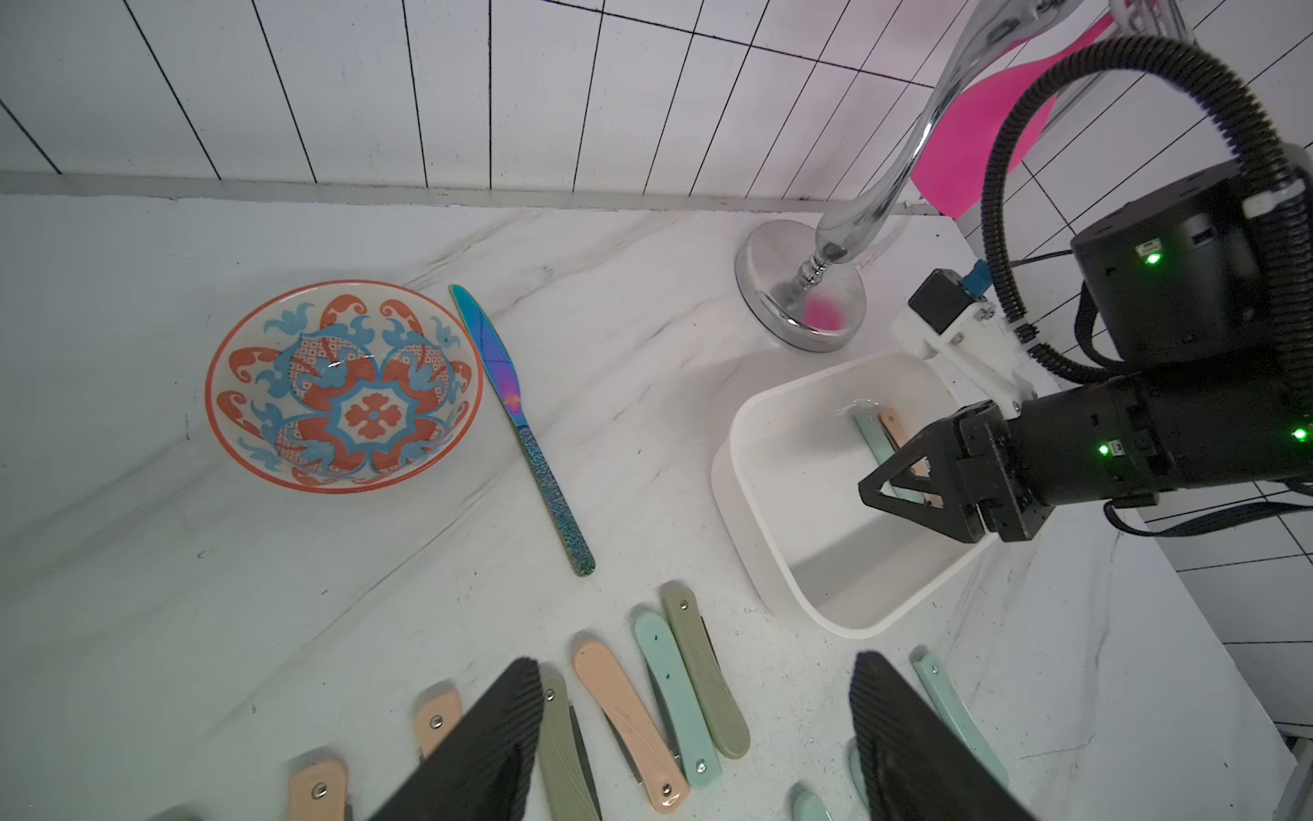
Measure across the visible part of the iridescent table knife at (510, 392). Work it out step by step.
Physical size ≈ 21.8 cm
Edge pixels: (464, 289), (590, 572)
Size in the image = √((590 - 464)² + (572 - 289)²) = 310 px
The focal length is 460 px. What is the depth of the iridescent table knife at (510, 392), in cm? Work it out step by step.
Depth = focal length × physical size / size in the image = 460 × 21.8 / 310 = 32.3 cm
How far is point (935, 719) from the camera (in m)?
0.066
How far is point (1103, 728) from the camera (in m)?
0.405
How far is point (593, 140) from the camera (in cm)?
43.0
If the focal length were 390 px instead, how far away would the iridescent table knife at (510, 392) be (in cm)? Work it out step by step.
Depth = focal length × physical size / size in the image = 390 × 21.8 / 310 = 27.4 cm
